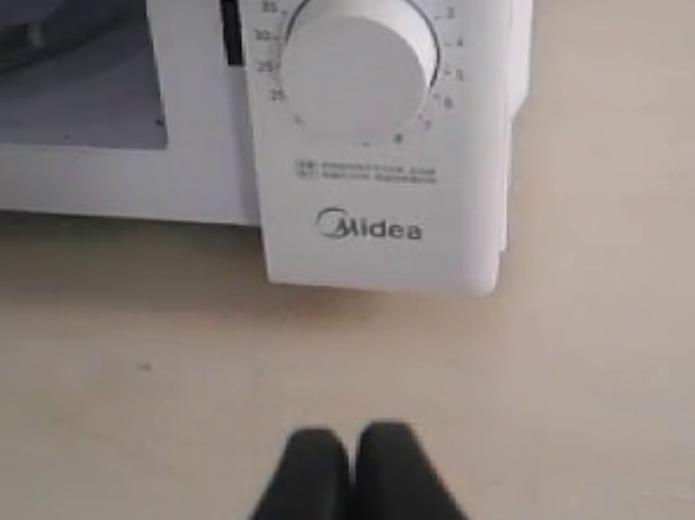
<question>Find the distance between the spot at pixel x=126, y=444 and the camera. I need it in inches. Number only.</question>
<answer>14.6</answer>
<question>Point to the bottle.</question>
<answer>Bottle not found.</answer>
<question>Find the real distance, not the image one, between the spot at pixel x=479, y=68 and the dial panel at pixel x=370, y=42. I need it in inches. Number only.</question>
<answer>1.4</answer>
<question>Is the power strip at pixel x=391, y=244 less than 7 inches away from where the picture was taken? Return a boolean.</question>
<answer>Not in this picture.</answer>
